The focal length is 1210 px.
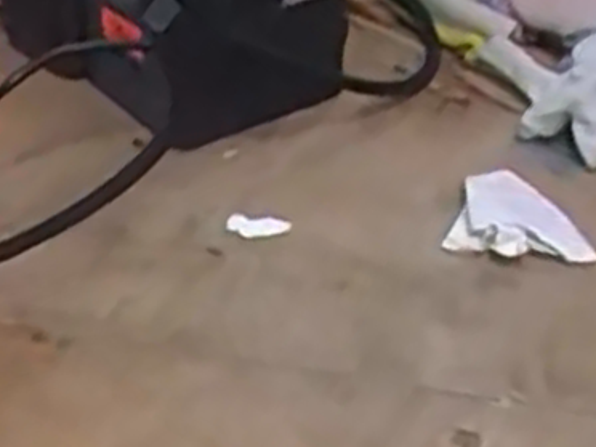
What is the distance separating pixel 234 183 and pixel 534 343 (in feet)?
0.423

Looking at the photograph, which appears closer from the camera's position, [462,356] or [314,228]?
[462,356]

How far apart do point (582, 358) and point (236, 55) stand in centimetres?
15.8

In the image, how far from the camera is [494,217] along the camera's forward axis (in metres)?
0.386

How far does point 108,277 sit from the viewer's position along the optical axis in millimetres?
376

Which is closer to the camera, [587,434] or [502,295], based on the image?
[587,434]

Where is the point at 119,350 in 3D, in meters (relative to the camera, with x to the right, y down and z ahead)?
(-0.052, 0.037, 0.346)

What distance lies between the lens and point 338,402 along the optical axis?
32.0 cm

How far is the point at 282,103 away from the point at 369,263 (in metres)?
0.087

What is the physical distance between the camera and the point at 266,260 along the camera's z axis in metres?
0.385

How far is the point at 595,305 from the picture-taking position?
35.3 cm

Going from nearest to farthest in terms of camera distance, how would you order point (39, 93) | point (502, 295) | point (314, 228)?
point (502, 295) < point (314, 228) < point (39, 93)

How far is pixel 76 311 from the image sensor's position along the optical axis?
35.9 centimetres

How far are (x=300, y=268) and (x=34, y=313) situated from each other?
8.4cm

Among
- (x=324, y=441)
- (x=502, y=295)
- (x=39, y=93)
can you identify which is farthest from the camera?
(x=39, y=93)

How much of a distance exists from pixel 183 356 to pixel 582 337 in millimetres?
112

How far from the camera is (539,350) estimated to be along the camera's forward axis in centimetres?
33.7

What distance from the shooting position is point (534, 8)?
523 mm

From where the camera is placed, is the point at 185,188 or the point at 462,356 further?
the point at 185,188

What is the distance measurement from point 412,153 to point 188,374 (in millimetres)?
138

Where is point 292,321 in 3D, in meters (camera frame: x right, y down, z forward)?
(-0.002, 0.029, 0.355)

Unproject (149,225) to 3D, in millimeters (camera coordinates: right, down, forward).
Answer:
(-50, 1, 402)

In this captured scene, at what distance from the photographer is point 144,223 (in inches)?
15.83
